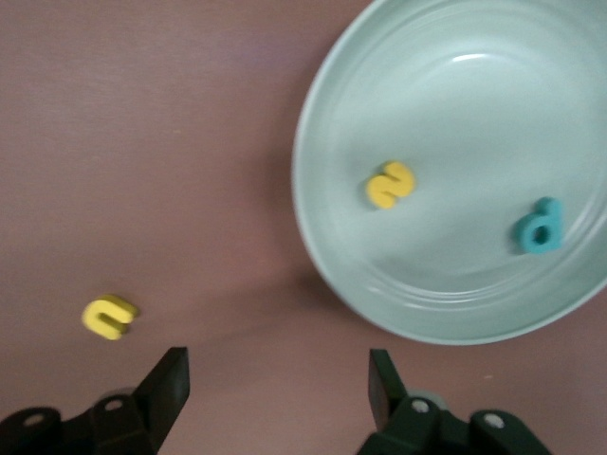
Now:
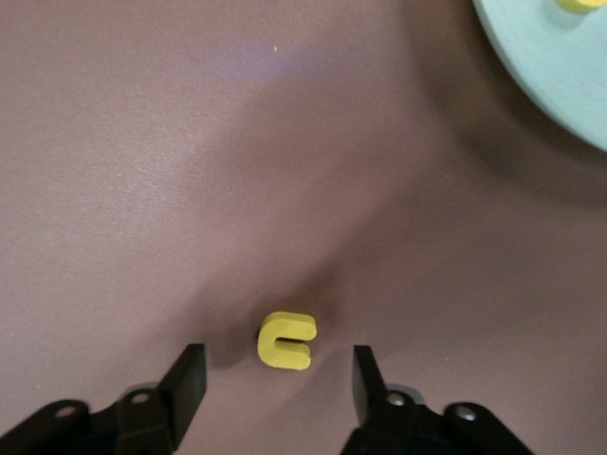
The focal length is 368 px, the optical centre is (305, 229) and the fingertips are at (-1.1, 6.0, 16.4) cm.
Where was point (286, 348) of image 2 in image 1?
[104, 322]
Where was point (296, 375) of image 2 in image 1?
[108, 341]
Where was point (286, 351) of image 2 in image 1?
[104, 323]
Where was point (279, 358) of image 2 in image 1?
[96, 326]
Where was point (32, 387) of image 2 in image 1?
out of view
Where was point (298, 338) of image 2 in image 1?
[116, 319]
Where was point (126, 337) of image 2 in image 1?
out of view
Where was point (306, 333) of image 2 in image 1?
[123, 318]
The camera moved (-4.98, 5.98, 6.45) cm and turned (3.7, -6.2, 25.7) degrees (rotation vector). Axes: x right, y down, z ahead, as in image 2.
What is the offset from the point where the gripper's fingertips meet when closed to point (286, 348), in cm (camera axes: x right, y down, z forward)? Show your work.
Match in image 1: (104, 322)
Lens distortion: small
Corrected for the turn = (104, 322) rotated by (-3.7, 6.2, -25.7) degrees = (210, 411)
Parallax in x = 210 − 286 = -76 px
Pixels from centre = 210 − 305 = -95 px
Depth = (focal length × move right − pixels from centre × move ahead) ÷ parallax = (368 × (-4.98) − (-95) × 6.45) ÷ (-76) = (-1832.64 − (-612.75)) ÷ (-76) = -1219.89 ÷ (-76) = 16.1 cm
Right of the camera = (x − centre x) × depth ÷ focal length = (286 − 305) × 16.1 ÷ 368 = -0.8 cm
Down from the camera = (y − centre y) × depth ÷ focal length = (348 − 229) × 16.1 ÷ 368 = 5.2 cm
From the fingertips = (right, down, depth) − fingertips = (-0.8, 5.2, 16.1) − (-1.1, 6.0, 16.4) = (0.3, -0.8, -0.3) cm
Is that point where the fingertips would close? yes
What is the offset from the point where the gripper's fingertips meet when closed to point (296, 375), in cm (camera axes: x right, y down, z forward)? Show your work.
Match in image 1: (108, 341)
Lens distortion: small
Corrected for the turn = (108, 341) rotated by (-3.7, 6.2, -25.7) degrees = (221, 427)
Parallax in x = 221 − 296 = -75 px
Pixels from centre = 221 − 305 = -84 px
Depth = (focal length × move right − pixels from centre × move ahead) ÷ parallax = (368 × (-4.98) − (-84) × 6.45) ÷ (-75) = (-1832.64 − (-541.8)) ÷ (-75) = -1290.84 ÷ (-75) = 17.2 cm
Right of the camera = (x − centre x) × depth ÷ focal length = (296 − 305) × 17.2 ÷ 368 = -0.4 cm
Down from the camera = (y − centre y) × depth ÷ focal length = (375 − 229) × 17.2 ÷ 368 = 6.8 cm
From the fingertips = (right, down, depth) − fingertips = (-0.4, 6.8, 17.2) − (-1.1, 6.0, 16.4) = (0.7, 0.8, 0.8) cm
Is that point where the fingertips would close? maybe
